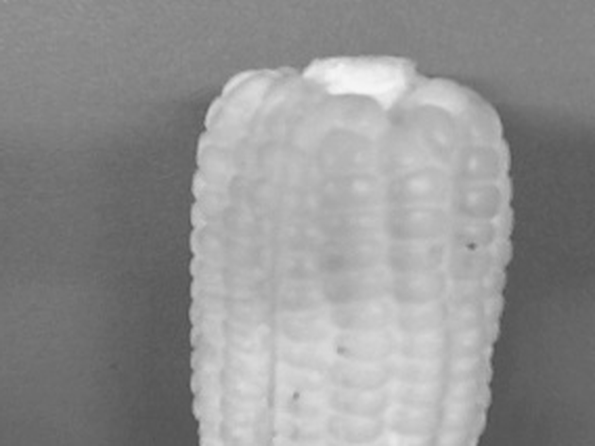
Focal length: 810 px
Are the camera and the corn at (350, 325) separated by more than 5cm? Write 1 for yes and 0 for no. 1
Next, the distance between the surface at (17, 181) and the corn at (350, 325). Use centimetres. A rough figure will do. It's about 8cm.
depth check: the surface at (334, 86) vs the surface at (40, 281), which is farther The surface at (40, 281) is deeper.
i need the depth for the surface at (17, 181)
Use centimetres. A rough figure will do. Depth: 16cm.
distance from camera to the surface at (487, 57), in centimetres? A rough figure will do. 15cm, roughly.
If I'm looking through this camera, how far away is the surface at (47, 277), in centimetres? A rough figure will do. The camera is 17cm from the surface at (47, 277).
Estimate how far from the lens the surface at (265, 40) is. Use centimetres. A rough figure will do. 15cm, roughly.
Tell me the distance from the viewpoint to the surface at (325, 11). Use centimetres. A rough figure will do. Close to 15cm.
